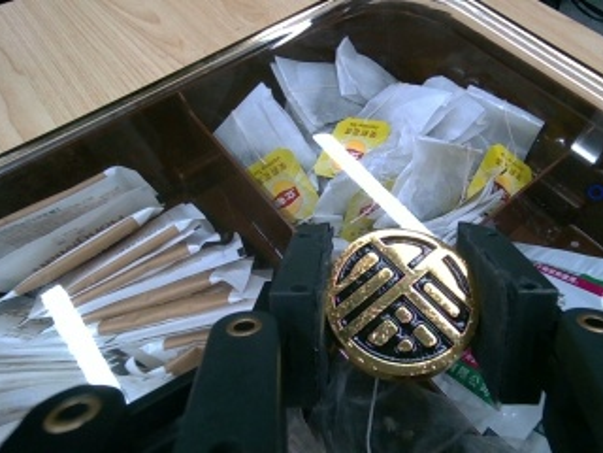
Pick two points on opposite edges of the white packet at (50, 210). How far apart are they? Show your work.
Actual size ≈ 1.2 cm
Endpoints: (45, 199), (58, 228)
Apparent size = sqrt((58 - 45)^2 + (228 - 199)^2) = 32 px
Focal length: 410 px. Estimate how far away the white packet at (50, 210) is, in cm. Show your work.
Distance from the camera = focal length * actual size / apparent size = 410 * 1.2 / 32 = 15.4 cm
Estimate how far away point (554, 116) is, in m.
0.181
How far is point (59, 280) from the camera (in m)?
0.149
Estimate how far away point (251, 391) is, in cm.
5.3
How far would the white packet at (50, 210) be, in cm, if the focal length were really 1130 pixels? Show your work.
Distance from the camera = focal length * actual size / apparent size = 1130 * 1.2 / 32 = 42.4 cm
